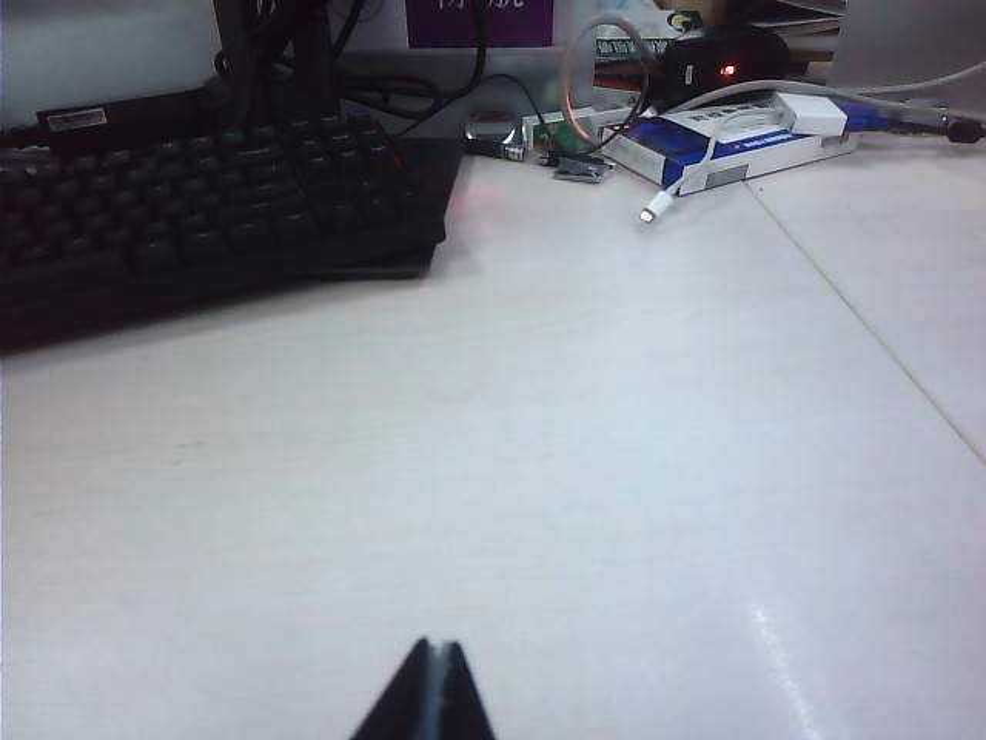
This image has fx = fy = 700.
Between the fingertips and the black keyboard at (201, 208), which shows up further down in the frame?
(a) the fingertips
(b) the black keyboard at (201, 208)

a

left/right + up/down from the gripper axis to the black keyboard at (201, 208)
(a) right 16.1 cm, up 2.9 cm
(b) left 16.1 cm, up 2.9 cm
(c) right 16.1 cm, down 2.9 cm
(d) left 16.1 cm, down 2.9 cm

d

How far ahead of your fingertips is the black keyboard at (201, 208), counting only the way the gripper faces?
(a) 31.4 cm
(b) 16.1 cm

a

